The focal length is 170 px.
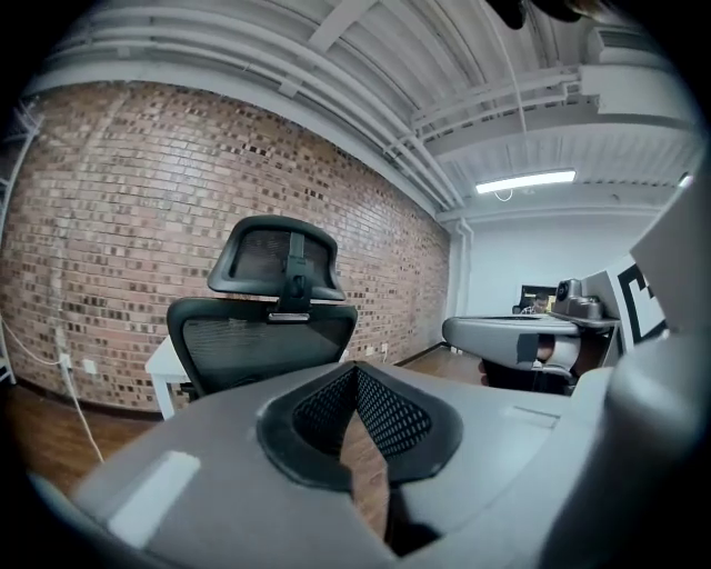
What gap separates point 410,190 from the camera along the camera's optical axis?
2.12 metres

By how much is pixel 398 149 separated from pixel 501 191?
196.0cm

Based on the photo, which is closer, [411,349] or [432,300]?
[411,349]

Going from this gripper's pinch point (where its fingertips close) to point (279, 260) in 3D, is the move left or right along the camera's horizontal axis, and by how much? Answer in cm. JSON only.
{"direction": "left", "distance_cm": 18.5}

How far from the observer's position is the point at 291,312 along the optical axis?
1.162 ft

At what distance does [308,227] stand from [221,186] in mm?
956

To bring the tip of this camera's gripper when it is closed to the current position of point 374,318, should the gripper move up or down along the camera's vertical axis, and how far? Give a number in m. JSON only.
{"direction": "down", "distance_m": 0.332}

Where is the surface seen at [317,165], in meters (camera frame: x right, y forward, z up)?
(-0.333, 1.234, 1.000)

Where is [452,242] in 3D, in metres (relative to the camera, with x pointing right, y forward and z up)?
(2.001, 3.162, 0.831)

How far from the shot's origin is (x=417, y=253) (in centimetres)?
230.0

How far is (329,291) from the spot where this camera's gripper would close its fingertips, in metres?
0.35

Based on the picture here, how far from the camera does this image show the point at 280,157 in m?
1.03

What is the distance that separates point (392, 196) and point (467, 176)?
4.792 feet

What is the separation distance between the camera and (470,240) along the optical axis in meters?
2.70

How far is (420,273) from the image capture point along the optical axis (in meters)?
2.39

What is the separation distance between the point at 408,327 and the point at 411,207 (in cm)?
168.6

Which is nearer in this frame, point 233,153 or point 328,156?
point 233,153

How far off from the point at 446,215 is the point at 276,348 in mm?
3117

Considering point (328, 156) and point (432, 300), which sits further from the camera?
point (432, 300)

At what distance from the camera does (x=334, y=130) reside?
4.242 ft

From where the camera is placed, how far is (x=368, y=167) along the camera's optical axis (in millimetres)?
1613

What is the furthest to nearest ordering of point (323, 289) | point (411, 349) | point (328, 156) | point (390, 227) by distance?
1. point (411, 349)
2. point (390, 227)
3. point (328, 156)
4. point (323, 289)

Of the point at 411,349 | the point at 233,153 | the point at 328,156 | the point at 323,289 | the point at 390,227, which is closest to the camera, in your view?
the point at 323,289

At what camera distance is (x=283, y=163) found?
1053 millimetres

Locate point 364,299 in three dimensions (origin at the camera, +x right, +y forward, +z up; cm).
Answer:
(8.5, 166.6, -16.9)

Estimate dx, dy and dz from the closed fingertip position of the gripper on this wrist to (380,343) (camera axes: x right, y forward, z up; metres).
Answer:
(0.271, 1.755, -0.657)

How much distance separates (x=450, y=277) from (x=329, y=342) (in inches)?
131.14
